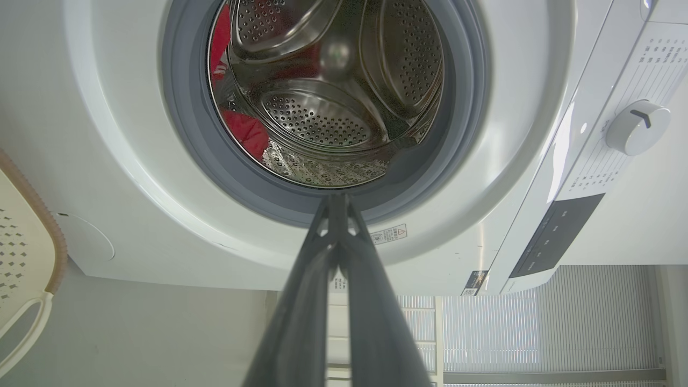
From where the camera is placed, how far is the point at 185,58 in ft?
0.886

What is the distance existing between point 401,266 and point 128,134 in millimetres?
405

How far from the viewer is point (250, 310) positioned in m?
1.318

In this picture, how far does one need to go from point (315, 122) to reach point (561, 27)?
60.8 cm

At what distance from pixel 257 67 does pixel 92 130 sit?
45.5 centimetres

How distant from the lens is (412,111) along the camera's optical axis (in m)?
0.668

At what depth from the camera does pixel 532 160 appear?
29.0 centimetres

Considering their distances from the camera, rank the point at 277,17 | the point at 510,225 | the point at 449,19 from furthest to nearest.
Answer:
the point at 277,17 → the point at 510,225 → the point at 449,19

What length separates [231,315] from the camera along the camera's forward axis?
44.19 inches

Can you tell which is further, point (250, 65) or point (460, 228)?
point (250, 65)

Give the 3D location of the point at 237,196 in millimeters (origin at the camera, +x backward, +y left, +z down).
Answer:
(-359, 144, 18)

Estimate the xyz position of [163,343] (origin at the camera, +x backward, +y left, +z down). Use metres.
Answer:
(-0.709, 0.500, 0.449)

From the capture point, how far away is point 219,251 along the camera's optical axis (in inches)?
15.50

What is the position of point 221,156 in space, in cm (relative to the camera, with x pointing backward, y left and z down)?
(-35.0, 16.1, -3.6)

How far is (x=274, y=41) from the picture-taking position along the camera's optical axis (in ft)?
2.097

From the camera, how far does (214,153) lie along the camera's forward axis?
334mm

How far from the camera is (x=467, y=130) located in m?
0.293

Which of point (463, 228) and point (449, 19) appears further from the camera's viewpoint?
point (463, 228)

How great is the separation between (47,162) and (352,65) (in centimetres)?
58.8

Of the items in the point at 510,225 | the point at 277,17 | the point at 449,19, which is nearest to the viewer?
the point at 449,19

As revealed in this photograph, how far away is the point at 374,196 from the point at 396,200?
0.120 feet

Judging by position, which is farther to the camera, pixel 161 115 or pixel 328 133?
pixel 328 133

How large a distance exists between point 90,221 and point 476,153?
547 millimetres
